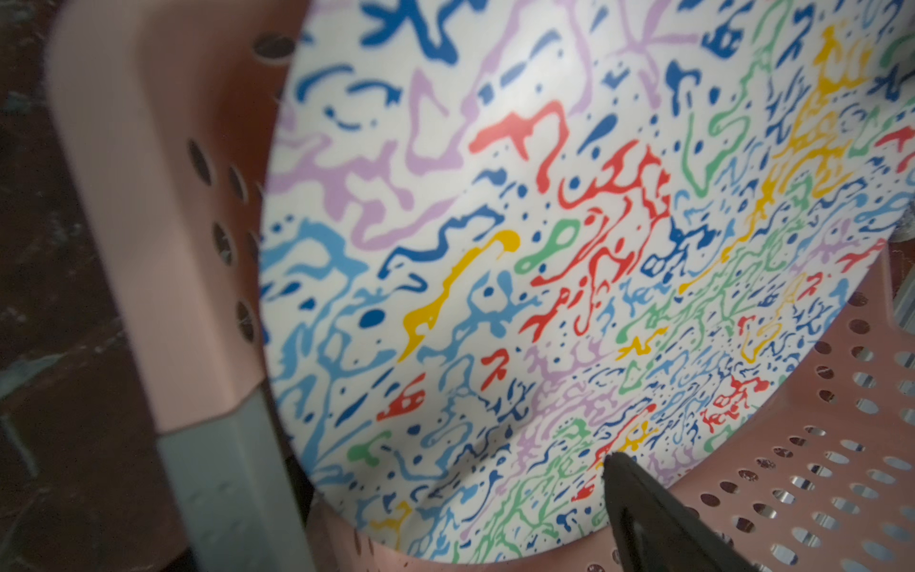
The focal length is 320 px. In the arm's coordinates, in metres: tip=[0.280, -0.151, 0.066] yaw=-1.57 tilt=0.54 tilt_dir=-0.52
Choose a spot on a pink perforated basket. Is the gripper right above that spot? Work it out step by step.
Pink perforated basket: at (815, 489)
Where the gripper would land: (449, 452)
Error right in the image ≈ 0.189 m
Error up in the image ≈ -0.045 m
Image right, in the arm's axes = (cos(yaw), sin(yaw)) = (cos(-1.57), sin(-1.57)) = (0.001, -1.000)
Image up, in the arm's axes = (-sin(yaw), cos(yaw)) = (1.000, 0.001)
Move = error right * image right + error up * image up = 0.189 * (0.001, -1.000) + (-0.045) * (1.000, 0.001) = (-0.045, -0.189) m
Goal = tip + move = (0.280, -0.151) + (-0.045, -0.189) = (0.235, -0.340) m
Length of the move = sqrt((-0.045)^2 + (-0.189)^2) = 0.194 m
Lined up (within 0.02 m)? 0.194 >= 0.02, so no
